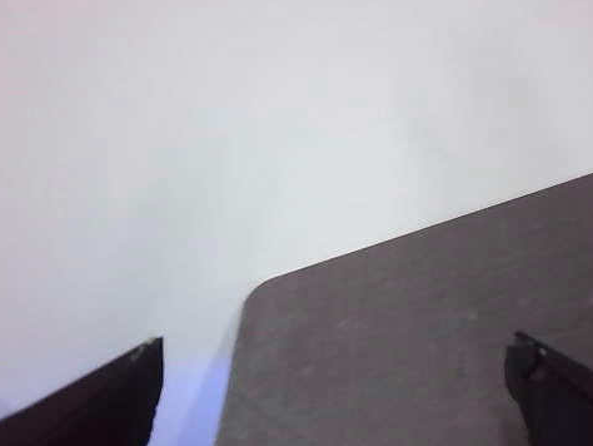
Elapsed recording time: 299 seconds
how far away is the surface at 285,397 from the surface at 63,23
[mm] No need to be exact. 593
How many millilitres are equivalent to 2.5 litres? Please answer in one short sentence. There are 2,500 millilitres in 2.5 litres.
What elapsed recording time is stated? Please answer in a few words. 299 seconds
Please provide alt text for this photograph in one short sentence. A dark, flat item with a rounded corner is seen against a pale background, with dark gripper fingers at the lower edges.
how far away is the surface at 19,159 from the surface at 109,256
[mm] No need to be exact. 212
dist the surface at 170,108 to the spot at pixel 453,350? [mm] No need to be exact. 527
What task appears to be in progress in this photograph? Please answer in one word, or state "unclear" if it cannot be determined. Unclear
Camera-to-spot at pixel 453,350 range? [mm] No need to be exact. 706
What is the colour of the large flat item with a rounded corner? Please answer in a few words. Dark greyish brown
